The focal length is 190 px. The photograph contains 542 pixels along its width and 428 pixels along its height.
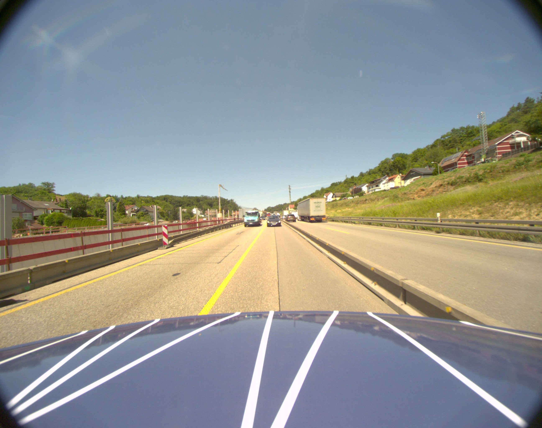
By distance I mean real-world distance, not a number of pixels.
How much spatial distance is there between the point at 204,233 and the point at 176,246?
4614mm

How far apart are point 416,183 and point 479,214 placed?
40.0m

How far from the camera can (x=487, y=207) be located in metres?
13.5

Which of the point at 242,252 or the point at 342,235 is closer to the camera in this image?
the point at 242,252

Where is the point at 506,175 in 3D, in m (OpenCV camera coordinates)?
(36.27, -6.27, 29.39)

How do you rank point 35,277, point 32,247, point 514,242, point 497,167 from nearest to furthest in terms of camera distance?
point 35,277, point 32,247, point 514,242, point 497,167

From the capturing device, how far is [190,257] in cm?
802

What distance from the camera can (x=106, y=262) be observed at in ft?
21.7

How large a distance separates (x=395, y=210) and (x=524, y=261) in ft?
61.3

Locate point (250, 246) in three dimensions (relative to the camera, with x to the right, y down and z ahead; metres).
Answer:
(-1.15, 1.61, 10.05)

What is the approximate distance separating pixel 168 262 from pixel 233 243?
4.45 metres

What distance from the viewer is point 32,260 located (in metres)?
5.42

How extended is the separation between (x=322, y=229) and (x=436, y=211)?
10.2 meters

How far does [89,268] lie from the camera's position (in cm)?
596

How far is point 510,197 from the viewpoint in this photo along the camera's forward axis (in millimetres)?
12792

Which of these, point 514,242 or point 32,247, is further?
point 514,242

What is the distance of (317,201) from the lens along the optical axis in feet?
96.3

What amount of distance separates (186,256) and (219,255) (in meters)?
1.47

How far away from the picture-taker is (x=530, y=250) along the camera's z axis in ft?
22.4

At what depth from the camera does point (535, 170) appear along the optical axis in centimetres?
2431

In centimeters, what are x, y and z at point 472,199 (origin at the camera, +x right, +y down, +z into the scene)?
(1612, -135, 1535)

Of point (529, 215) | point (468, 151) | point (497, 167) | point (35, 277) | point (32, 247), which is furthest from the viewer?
point (468, 151)
